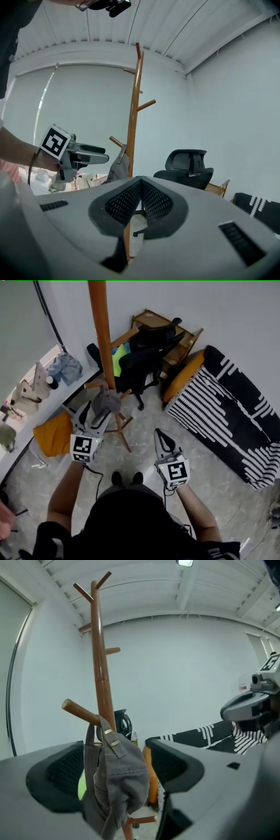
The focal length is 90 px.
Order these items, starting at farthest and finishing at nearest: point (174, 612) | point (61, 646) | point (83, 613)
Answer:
point (174, 612), point (83, 613), point (61, 646)

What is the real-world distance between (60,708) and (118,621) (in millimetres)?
1771

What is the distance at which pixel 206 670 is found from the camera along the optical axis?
1535 millimetres

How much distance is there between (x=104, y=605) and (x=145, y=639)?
0.983 meters

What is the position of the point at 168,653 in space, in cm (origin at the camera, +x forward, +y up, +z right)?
(151.9, 78.4, 50.0)

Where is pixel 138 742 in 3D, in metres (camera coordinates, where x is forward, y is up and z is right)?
(1.472, -0.679, -0.009)

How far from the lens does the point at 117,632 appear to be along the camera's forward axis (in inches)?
59.17

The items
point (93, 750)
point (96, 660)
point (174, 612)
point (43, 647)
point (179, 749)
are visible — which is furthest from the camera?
point (174, 612)

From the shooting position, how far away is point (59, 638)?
0.810 meters

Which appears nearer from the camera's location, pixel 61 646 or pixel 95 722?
pixel 95 722

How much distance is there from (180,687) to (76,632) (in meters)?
2.056

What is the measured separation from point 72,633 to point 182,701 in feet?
7.021

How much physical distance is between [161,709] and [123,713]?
0.963 meters

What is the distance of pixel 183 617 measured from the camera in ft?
5.146

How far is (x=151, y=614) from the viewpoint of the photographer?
1411 mm

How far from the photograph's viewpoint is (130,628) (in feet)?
4.960

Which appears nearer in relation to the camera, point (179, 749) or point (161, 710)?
point (179, 749)

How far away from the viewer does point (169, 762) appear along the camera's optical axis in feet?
0.225

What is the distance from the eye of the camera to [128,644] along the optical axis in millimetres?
1502

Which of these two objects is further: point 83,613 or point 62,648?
point 83,613

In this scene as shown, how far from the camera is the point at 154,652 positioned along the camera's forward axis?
1.511 m

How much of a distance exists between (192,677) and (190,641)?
2.283 feet

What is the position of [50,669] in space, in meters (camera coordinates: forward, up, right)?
(0.696, 0.320, -0.930)
